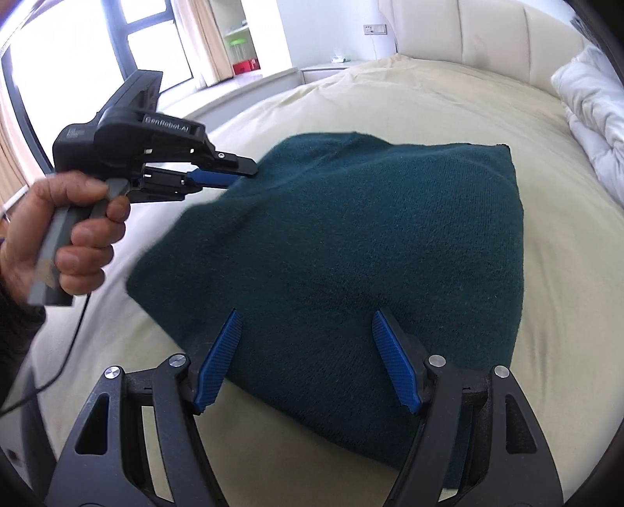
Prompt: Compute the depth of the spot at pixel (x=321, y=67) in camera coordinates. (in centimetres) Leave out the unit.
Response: 133.7

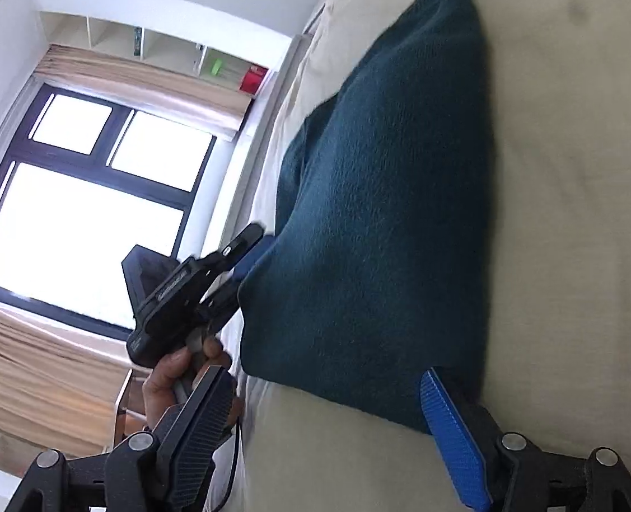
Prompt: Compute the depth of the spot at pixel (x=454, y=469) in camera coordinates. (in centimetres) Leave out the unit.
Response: 7.0

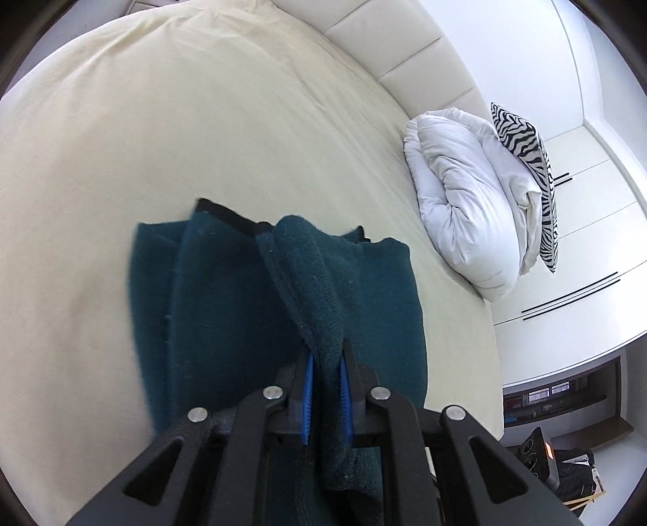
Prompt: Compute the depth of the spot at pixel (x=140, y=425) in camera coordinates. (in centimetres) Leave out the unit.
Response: 8.9

